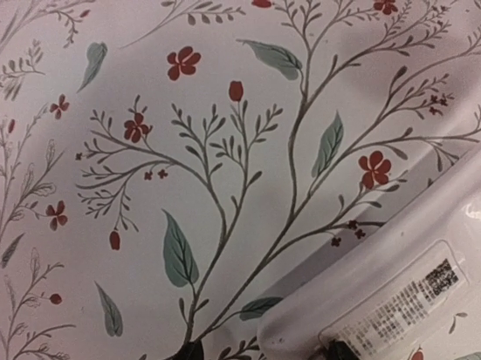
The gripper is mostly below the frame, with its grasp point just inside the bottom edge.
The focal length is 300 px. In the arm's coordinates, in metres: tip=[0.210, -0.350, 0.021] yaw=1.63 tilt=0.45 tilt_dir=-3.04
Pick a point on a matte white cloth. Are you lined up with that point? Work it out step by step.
Matte white cloth: at (120, 219)
Where the gripper would land: (265, 351)
Offset right in the picture ≈ -0.063 m
Offset up in the picture ≈ 0.047 m
Picture right, in the arm's axes = (cos(yaw), sin(yaw)) = (cos(1.63), sin(1.63)) = (-0.059, 0.998)
Picture up, in the arm's axes = (-sin(yaw), cos(yaw)) = (-0.998, -0.059)
Move = offset right · picture right + offset up · picture up = -0.063 · (-0.059, 0.998) + 0.047 · (-0.998, -0.059) = (-0.043, -0.066) m
New position = tip + move = (0.210, -0.350) + (-0.043, -0.066) = (0.167, -0.416) m
Distance to move = √((-0.043)² + (-0.066)²) = 0.079 m
Lined up (within 0.02 m)? 0.079 ≥ 0.02, so no
